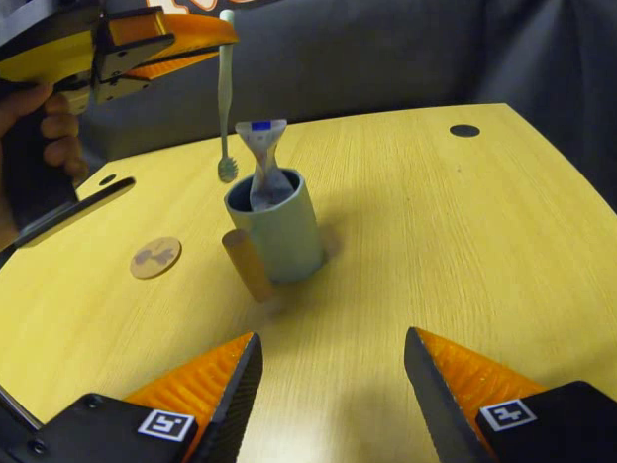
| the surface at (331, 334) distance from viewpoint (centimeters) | 25.7 |
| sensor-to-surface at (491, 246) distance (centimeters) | 28.1 |
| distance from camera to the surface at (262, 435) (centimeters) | 19.3 |
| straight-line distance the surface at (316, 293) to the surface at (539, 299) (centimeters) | 20.7 |
